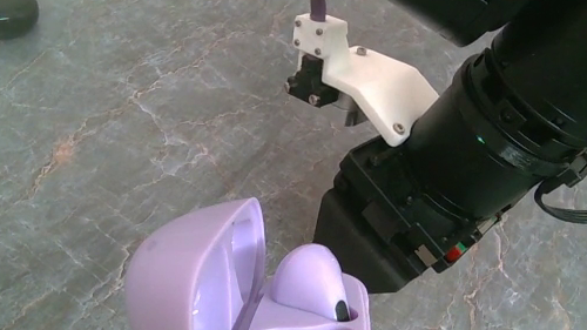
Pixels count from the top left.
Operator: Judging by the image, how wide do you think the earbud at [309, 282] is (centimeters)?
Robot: The earbud at [309, 282]: about 1.2 centimeters.
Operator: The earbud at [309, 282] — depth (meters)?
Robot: Depth: 0.081 meters.
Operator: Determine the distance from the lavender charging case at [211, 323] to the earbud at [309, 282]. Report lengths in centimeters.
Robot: 1.9 centimeters or so.
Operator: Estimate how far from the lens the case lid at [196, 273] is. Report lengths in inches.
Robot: Its depth is about 2.4 inches.
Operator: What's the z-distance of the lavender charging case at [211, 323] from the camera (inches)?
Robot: That's 2.7 inches.
